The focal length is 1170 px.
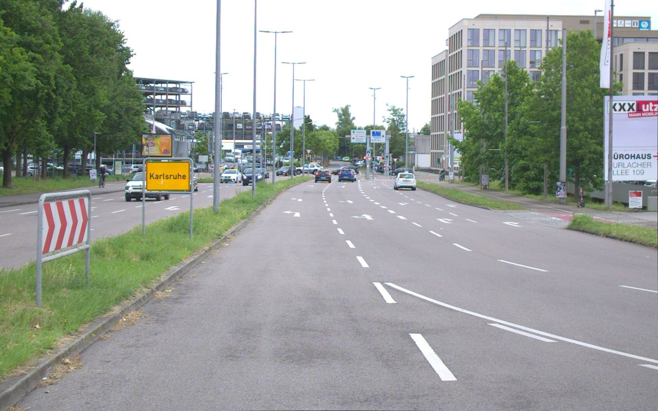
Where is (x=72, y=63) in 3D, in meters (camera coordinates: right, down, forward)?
(-15.22, -8.19, 70.16)

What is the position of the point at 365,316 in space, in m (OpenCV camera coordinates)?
(0.45, 1.34, 13.77)

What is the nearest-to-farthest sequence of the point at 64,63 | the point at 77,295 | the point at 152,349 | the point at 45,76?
the point at 152,349, the point at 77,295, the point at 45,76, the point at 64,63

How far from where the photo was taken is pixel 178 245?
2205 centimetres

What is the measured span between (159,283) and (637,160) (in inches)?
1850

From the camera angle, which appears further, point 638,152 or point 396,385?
point 638,152

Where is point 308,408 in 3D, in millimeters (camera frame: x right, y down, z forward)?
(-126, 1419, 8078)

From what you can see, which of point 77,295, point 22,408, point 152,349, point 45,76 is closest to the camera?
point 22,408

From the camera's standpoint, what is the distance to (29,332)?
384 inches

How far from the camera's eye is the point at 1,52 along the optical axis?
58773 mm

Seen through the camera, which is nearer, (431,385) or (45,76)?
(431,385)

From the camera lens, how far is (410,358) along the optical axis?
34.3ft

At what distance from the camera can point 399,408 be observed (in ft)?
26.5

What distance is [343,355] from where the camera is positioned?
10569 mm

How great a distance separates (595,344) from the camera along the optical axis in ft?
38.6

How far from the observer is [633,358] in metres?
10.8

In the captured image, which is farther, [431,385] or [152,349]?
[152,349]

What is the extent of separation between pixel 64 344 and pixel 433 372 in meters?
3.08

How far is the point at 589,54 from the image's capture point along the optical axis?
6791 cm

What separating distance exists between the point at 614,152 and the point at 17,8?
36.1 metres

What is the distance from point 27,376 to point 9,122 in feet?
199

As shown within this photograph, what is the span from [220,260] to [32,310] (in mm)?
10472

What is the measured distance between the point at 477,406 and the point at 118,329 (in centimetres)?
451
